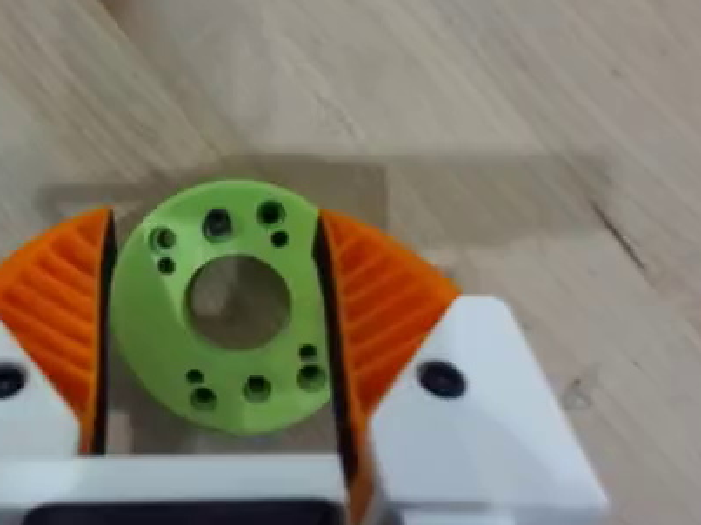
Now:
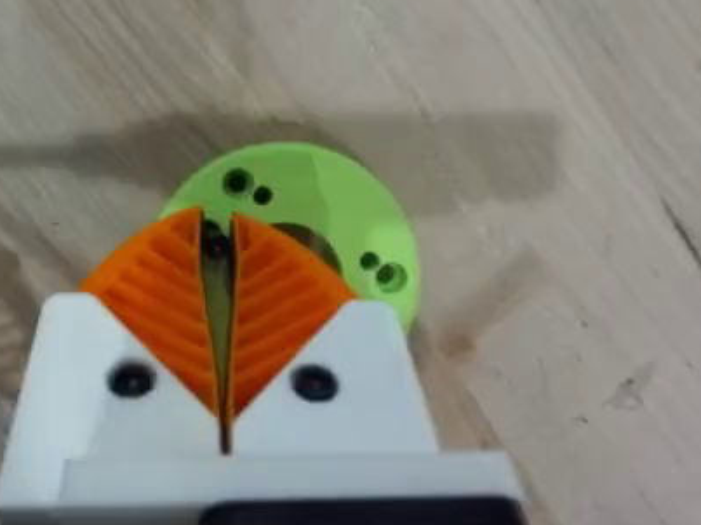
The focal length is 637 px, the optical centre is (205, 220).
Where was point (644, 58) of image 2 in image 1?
[559, 67]
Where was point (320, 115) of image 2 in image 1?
[254, 140]
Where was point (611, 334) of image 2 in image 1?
[552, 335]
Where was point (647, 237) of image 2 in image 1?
[580, 238]
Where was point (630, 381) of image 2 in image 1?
[578, 381]
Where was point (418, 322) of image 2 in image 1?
hidden
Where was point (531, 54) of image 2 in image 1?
[448, 71]
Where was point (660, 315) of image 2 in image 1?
[599, 314]
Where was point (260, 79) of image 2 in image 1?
[196, 110]
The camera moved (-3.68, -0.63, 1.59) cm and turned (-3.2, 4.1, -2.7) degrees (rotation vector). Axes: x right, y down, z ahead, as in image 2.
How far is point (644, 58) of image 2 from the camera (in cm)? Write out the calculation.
In image 1: (559, 67)
Lens distortion: small
Corrected for the turn = (559, 67) rotated by (3.2, -4.1, 2.7) degrees = (513, 51)
Disparity in x = 513 - 644 = -131 px
Pixels from centre = 513 - 205 = 308 px
Depth = (focal length * move right - pixels from centre * move ahead) / disparity = (637 * (-3.68) - 308 * 1.59) / (-131) = (-2344.16 - 489.72) / (-131) = -2833.88 / (-131) = 21.6 cm
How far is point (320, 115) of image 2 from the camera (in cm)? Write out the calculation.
In image 1: (254, 140)
Lens distortion: small
Corrected for the turn = (254, 140) rotated by (3.2, -4.1, 2.7) degrees = (213, 105)
Disparity in x = 213 - 320 = -107 px
Pixels from centre = 213 - 205 = 8 px
Depth = (focal length * move right - pixels from centre * move ahead) / disparity = (637 * (-3.68) - 8 * 1.59) / (-107) = (-2344.16 - 12.72) / (-107) = -2356.88 / (-107) = 22.0 cm
